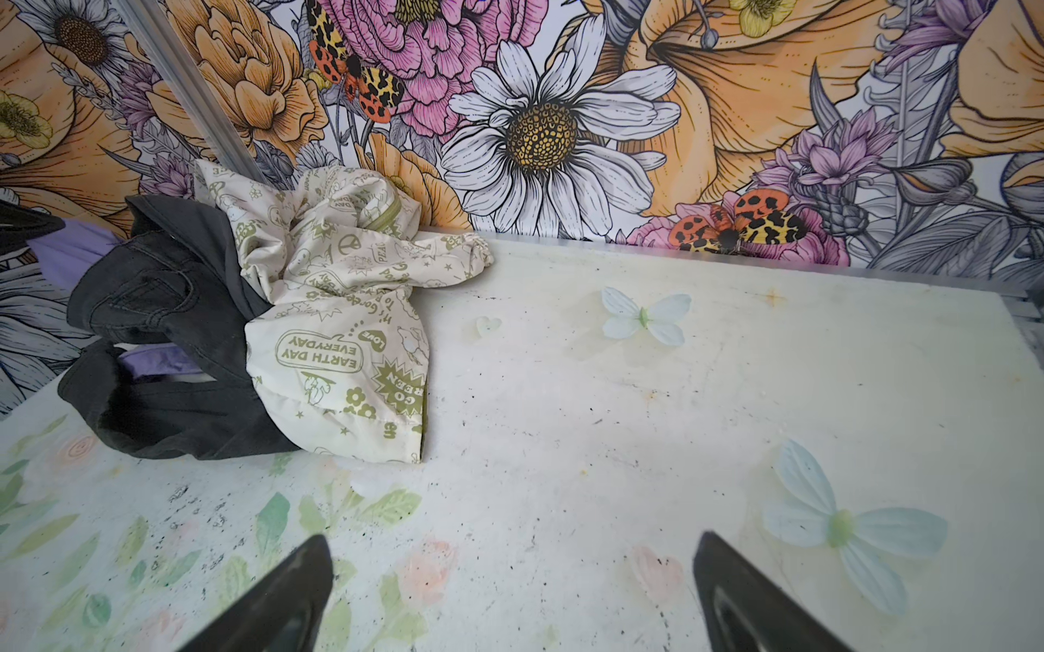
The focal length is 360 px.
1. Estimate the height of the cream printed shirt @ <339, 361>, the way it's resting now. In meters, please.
Roughly 0.155 metres
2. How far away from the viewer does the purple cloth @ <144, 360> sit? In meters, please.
Roughly 0.399 metres
